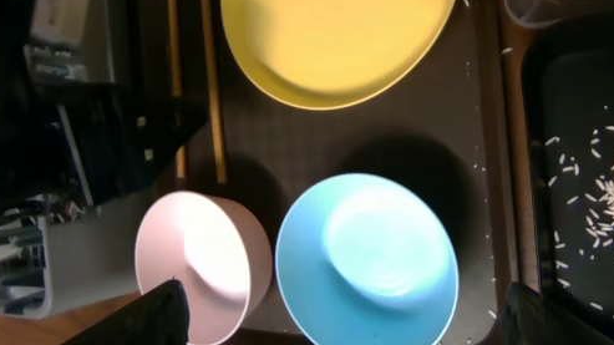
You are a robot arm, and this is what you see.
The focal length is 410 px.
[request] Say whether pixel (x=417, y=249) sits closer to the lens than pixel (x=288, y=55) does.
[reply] yes
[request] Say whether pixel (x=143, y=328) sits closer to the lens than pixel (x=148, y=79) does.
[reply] yes
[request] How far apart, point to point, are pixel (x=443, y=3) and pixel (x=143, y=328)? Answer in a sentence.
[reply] I get 24.5 cm.
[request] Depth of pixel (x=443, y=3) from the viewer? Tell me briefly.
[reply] Around 24.8 cm.
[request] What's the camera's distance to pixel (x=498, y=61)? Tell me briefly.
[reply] 24.1 cm.
